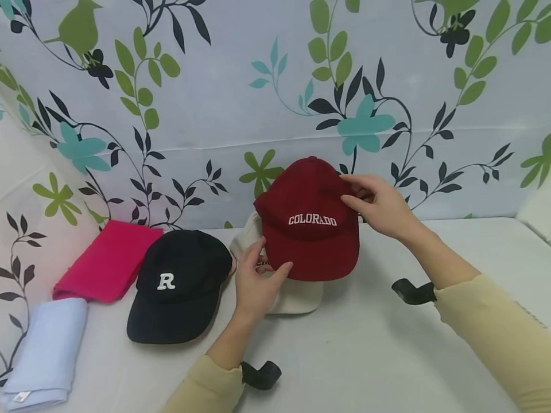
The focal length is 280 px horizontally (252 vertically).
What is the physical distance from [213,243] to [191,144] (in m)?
0.233

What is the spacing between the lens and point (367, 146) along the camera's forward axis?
58.5cm

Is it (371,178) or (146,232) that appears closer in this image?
(371,178)

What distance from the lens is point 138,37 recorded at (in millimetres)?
414

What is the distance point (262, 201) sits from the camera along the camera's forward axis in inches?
20.16

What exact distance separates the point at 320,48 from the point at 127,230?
0.610 metres

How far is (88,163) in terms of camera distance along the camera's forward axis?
55.4cm

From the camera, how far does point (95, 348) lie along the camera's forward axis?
0.443m

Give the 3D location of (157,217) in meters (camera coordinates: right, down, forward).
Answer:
(-0.303, 0.032, 0.678)

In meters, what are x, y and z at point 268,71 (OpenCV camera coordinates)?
(-0.013, -0.258, 0.478)

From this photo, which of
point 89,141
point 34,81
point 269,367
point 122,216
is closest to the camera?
point 269,367

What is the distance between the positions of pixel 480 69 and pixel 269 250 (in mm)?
479

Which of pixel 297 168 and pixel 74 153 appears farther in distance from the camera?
pixel 74 153

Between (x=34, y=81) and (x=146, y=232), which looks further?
(x=146, y=232)

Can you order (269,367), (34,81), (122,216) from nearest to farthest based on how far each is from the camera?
(269,367)
(34,81)
(122,216)

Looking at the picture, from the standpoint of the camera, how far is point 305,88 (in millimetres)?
500

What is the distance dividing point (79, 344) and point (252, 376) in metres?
0.320

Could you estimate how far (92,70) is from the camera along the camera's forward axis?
440 millimetres

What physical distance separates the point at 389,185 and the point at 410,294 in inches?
6.75

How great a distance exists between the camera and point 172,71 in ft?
1.481

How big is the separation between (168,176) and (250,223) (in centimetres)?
21.7

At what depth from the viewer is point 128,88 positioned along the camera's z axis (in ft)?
1.521

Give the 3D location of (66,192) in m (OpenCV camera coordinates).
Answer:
(-0.465, -0.035, 0.569)
